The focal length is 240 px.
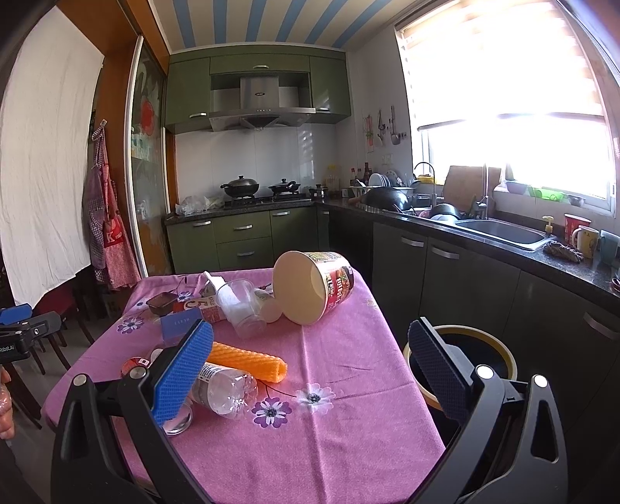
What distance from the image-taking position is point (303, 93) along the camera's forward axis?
6.487 ft

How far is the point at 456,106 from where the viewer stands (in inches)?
41.60

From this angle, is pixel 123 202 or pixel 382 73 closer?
pixel 123 202

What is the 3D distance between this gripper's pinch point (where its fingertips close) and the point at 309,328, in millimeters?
289

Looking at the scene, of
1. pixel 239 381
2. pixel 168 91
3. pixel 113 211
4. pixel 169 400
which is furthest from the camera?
pixel 168 91

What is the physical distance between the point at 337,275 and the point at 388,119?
69.45 inches

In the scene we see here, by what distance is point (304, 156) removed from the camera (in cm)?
233.7

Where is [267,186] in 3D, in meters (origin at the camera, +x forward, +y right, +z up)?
(2.299, -0.398, 0.699)

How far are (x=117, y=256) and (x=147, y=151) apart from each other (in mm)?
797

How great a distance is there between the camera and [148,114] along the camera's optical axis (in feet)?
4.10

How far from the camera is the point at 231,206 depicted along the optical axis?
196.1 centimetres

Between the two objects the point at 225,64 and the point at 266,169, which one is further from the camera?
the point at 266,169

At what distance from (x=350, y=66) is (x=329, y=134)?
812mm

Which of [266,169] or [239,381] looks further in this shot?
[266,169]

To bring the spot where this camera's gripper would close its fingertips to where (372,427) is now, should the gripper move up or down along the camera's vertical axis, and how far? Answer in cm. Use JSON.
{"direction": "down", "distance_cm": 15.1}

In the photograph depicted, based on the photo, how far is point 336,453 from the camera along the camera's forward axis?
178 mm

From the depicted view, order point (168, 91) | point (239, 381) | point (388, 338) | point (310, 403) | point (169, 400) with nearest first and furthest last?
point (169, 400), point (239, 381), point (310, 403), point (388, 338), point (168, 91)

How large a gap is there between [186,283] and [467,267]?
838 mm

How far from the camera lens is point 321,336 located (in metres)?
0.38

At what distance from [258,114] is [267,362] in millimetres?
2015

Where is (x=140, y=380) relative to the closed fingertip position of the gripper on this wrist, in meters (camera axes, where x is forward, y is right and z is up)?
(-0.070, -0.059, -0.006)

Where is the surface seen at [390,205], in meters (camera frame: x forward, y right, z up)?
(1.204, 0.441, 0.272)

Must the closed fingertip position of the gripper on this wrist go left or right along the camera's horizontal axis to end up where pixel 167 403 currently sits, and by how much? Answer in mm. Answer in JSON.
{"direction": "left", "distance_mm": 52}

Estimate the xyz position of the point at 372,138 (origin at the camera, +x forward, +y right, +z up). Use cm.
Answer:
(186.1, 57.1, 103.0)

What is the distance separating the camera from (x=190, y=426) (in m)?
0.20

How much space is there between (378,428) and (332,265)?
0.27m

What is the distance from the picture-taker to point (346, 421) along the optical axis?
21.9 centimetres
